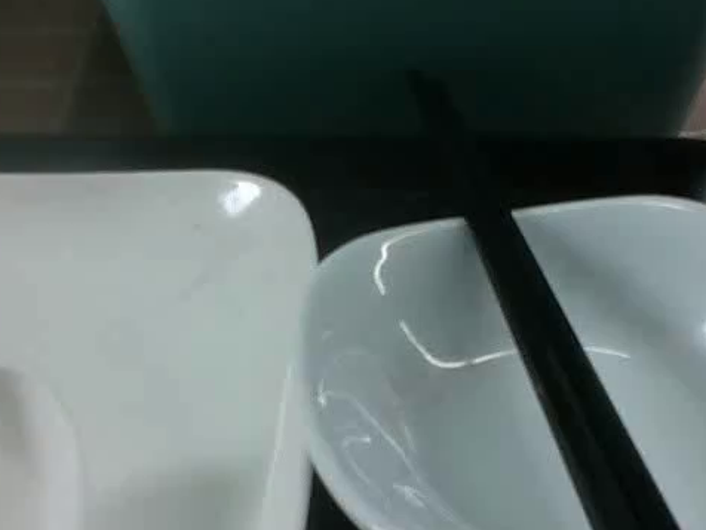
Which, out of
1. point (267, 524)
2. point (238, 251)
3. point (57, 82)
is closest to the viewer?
point (267, 524)

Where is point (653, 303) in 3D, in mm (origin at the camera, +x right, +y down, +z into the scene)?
(80, 10, 357)

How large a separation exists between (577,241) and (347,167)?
97 mm

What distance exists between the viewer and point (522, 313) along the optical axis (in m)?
0.31

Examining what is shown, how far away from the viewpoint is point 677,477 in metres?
0.33

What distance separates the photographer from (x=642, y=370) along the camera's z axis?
0.35m

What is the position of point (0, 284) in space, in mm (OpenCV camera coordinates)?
(-99, 6, 384)

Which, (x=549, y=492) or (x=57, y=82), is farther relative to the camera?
(x=57, y=82)

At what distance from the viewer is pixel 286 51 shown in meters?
0.42

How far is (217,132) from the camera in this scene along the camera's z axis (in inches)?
17.49

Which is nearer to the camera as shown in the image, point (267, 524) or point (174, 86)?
point (267, 524)

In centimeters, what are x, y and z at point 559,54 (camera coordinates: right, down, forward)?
(6.4, -6.5, 41.4)

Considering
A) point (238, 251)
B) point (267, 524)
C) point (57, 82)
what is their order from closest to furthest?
1. point (267, 524)
2. point (238, 251)
3. point (57, 82)

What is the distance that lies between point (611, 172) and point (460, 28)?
0.220ft

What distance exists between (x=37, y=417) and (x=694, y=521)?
0.16m

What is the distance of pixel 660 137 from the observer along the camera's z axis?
442 mm

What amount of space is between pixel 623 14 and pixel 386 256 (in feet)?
0.37

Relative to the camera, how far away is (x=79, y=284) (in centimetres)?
38.2

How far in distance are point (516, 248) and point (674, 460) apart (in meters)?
0.07

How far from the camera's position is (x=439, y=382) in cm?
35.3

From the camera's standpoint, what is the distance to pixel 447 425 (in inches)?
13.43
